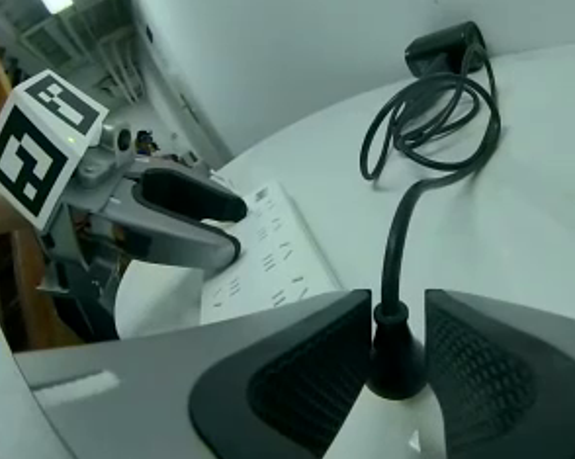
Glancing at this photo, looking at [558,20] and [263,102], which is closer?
[558,20]

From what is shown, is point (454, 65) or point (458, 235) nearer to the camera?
point (458, 235)

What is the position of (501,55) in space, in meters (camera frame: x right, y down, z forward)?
(0.310, -0.256, 0.309)

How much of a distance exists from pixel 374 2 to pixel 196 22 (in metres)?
1.17

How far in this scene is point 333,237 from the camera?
238 mm

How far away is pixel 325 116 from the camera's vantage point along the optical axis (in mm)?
556

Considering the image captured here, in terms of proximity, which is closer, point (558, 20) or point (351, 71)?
point (558, 20)

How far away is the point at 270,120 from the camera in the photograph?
4.182ft

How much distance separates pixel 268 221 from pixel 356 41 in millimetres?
505

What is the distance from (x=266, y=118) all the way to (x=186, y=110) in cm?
218.9

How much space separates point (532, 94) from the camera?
0.650 ft

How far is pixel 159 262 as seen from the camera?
22.7 centimetres

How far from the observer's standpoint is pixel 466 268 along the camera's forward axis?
0.14 m

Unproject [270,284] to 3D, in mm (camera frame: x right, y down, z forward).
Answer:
(-11, 36, 206)

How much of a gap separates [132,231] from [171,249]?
0.094 ft

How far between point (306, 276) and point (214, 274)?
3.72 inches

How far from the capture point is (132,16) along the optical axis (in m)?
2.77

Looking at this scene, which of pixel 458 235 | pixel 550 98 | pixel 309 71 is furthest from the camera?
pixel 309 71

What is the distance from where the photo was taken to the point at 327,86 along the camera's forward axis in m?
0.75

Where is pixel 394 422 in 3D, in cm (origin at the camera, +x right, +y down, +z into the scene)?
(3.6, 8.1, 11.1)

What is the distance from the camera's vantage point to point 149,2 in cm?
179.2

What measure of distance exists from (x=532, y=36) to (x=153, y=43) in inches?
124.85

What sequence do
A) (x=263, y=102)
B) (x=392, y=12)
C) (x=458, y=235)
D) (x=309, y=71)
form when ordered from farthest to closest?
1. (x=263, y=102)
2. (x=309, y=71)
3. (x=392, y=12)
4. (x=458, y=235)
